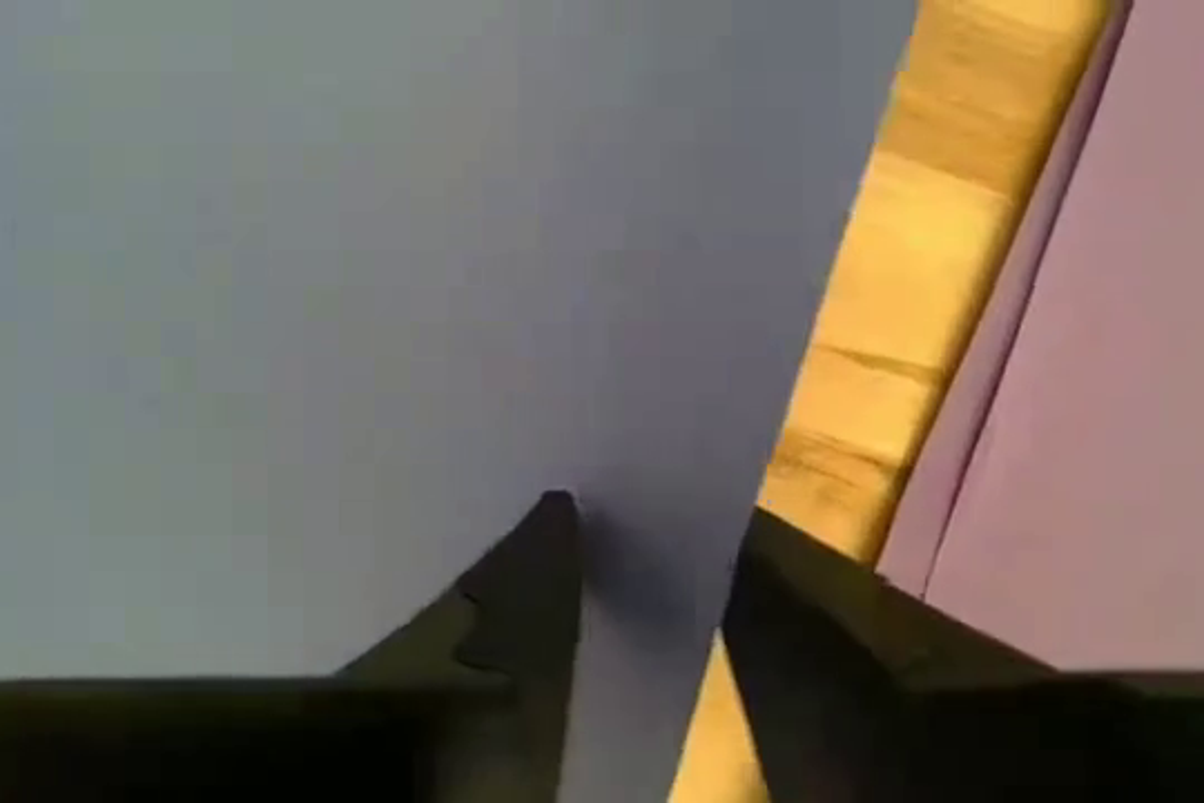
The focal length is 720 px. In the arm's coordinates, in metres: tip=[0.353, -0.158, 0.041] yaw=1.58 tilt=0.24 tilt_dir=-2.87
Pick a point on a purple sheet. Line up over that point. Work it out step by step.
Purple sheet: pixel (1124, 335)
Going straight down, the gripper lands at: (652, 466)
Offset right in the image ≈ 0.096 m
Offset up in the image ≈ 0.028 m
Image right, in the arm's axes = (cos(yaw), sin(yaw)) = (cos(1.58), sin(1.58)) = (-0.009, 1.000)
Image up, in the arm's axes = (-sin(yaw), cos(yaw)) = (-1.000, -0.009)
Move = offset right × image right + offset up × image up = 0.096 × (-0.009, 1.000) + 0.028 × (-1.000, -0.009) = (-0.029, 0.096) m
Target = tip + move = (0.353, -0.158) + (-0.029, 0.096) = (0.324, -0.062) m
Distance to move = √((-0.029)² + 0.096²) = 0.100 m
Lined up already (within 0.02 m)? 0.100 ≥ 0.02, so no
